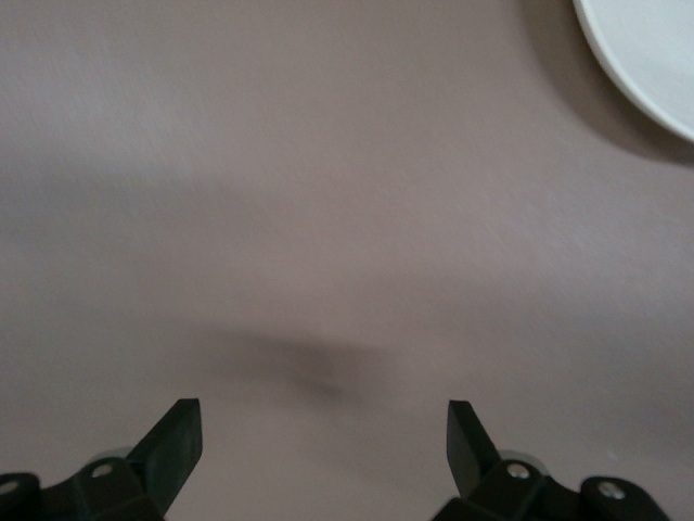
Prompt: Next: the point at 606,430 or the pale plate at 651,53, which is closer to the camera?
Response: The pale plate at 651,53.

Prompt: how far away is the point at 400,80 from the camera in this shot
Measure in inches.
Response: 7.7 inches.

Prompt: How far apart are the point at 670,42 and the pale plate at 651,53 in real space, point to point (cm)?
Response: 1.2 centimetres.

